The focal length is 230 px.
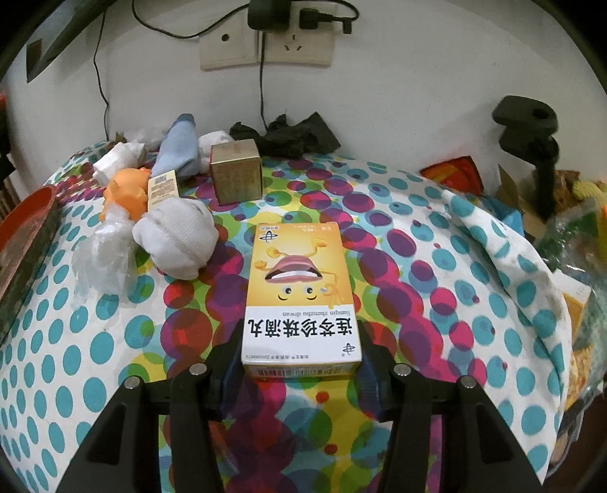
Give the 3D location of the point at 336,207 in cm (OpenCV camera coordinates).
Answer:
(3.3, -4.8, 20.4)

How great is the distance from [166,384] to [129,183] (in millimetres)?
186

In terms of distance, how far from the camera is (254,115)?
0.26 m

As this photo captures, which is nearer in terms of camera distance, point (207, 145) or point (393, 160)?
point (207, 145)

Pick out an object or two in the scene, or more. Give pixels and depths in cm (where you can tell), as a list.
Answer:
- dotted tablecloth (417, 266): 16.4 cm
- brown carton (236, 176): 18.2 cm
- black stand (531, 140)
- orange toy (127, 193): 15.0 cm
- black bag (292, 137): 24.0 cm
- blue sock (178, 150): 19.9 cm

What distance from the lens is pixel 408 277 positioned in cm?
15.7

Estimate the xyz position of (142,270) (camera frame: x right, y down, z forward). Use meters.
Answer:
(-0.122, 0.007, 0.152)

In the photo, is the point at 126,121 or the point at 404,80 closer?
the point at 404,80

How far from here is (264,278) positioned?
4.53 inches

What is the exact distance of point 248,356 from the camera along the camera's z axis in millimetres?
89

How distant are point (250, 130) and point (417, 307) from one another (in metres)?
0.26

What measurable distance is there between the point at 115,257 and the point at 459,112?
0.36m

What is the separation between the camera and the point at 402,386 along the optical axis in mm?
67

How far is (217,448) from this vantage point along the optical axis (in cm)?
8.3

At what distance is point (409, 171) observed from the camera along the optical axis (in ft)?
0.86

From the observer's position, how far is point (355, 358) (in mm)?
89

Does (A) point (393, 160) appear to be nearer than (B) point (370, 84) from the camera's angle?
No

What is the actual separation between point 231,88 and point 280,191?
0.18 meters
